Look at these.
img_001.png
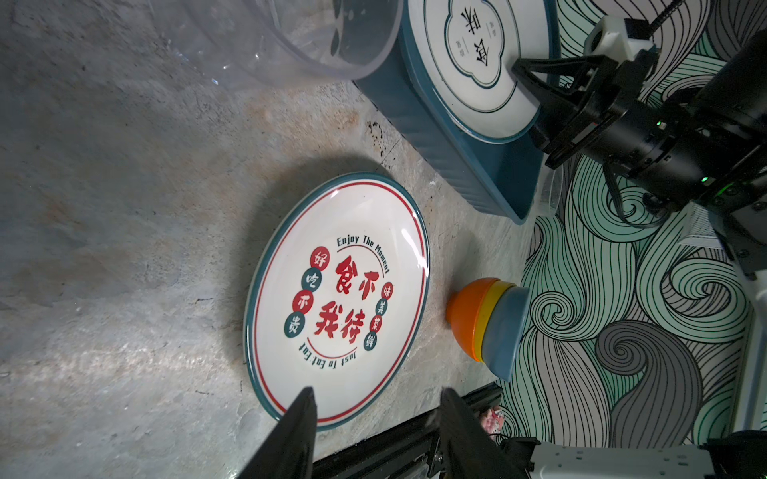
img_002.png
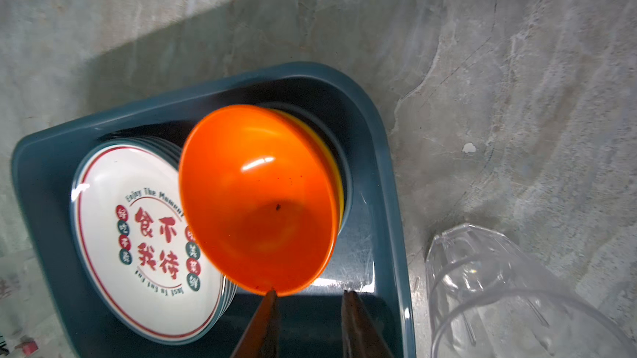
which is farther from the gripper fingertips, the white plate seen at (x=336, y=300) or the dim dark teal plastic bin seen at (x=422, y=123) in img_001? dim dark teal plastic bin
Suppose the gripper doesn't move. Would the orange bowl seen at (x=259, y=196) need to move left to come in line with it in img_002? no
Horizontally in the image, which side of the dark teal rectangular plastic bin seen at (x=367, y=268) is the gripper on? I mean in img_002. left
